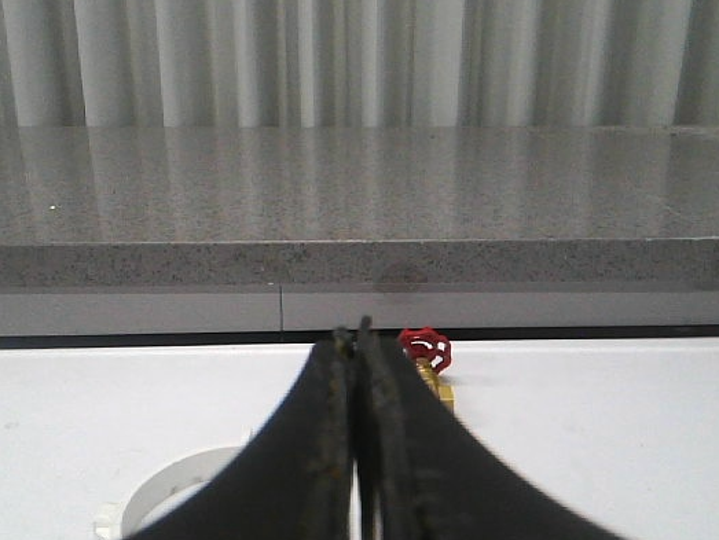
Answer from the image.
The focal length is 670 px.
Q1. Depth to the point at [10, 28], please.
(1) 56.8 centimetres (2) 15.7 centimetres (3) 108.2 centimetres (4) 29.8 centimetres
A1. (3) 108.2 centimetres

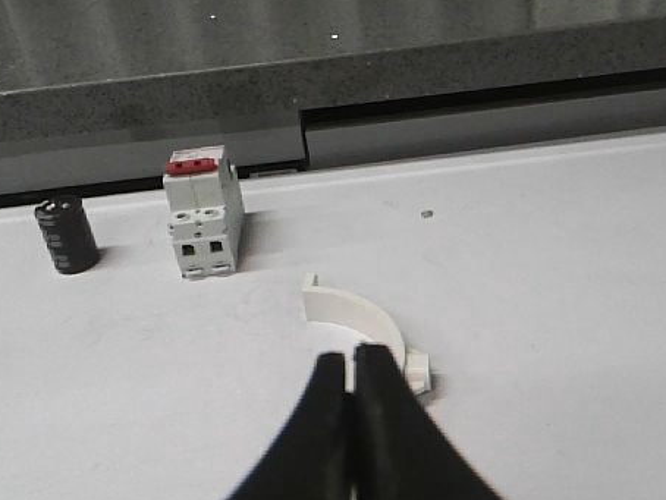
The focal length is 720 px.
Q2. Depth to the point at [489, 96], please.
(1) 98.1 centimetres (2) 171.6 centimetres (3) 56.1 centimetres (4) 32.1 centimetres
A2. (3) 56.1 centimetres

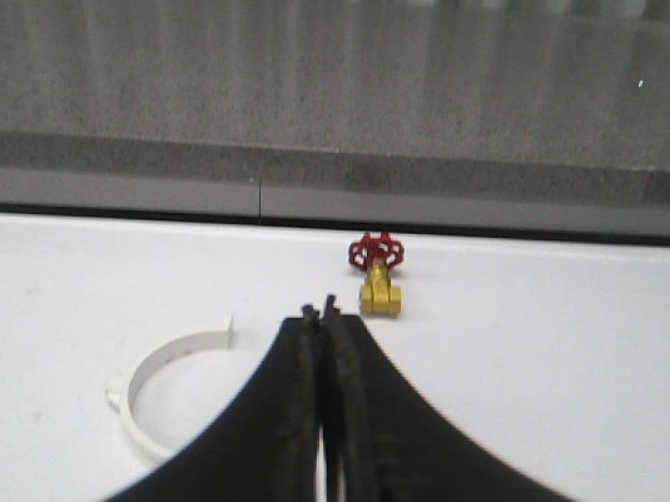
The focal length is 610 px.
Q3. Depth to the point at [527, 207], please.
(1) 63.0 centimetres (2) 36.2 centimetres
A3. (1) 63.0 centimetres

